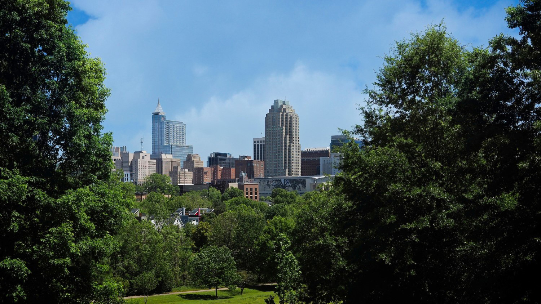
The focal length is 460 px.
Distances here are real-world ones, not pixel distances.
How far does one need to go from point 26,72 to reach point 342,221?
1541cm

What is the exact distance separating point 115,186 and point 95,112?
171 inches

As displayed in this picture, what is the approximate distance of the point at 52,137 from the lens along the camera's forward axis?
19.6 meters

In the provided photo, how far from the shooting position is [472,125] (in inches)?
640

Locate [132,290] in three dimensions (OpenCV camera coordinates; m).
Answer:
(-16.00, 16.08, 53.50)

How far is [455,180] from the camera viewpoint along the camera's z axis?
62.5 feet

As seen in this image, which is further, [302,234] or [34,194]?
[302,234]

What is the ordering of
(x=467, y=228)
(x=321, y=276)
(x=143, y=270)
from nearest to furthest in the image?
1. (x=467, y=228)
2. (x=321, y=276)
3. (x=143, y=270)

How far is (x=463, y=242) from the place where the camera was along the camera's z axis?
1753 cm

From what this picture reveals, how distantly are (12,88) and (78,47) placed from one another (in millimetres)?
3334

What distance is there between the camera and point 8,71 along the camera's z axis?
19.0m

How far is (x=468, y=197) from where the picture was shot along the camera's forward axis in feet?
55.4

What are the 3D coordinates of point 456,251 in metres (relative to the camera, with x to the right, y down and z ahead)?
(7.06, 3.77, 17.44)

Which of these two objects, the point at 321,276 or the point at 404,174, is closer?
the point at 404,174

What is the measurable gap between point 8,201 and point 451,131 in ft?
56.8

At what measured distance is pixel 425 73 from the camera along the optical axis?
2205 centimetres

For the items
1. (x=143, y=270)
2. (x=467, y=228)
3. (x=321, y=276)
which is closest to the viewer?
(x=467, y=228)

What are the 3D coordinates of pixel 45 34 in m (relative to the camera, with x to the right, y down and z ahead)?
(-9.23, -4.84, 18.92)

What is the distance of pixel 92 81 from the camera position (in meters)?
20.7

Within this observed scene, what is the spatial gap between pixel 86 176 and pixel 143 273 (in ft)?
111

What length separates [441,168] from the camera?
19.3 m

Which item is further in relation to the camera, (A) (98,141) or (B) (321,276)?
(B) (321,276)

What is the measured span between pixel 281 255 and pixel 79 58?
42.4 ft
